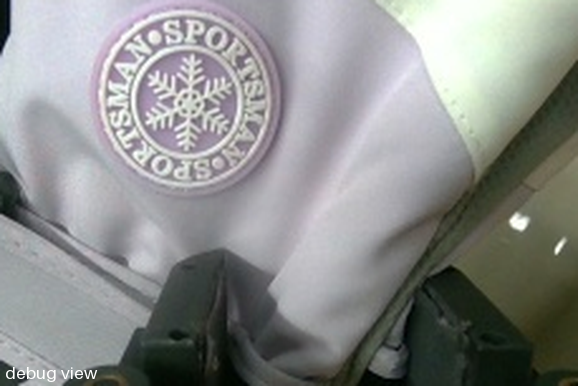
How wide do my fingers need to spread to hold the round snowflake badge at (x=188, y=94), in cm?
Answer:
2.8
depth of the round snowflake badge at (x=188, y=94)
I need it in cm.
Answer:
8.4
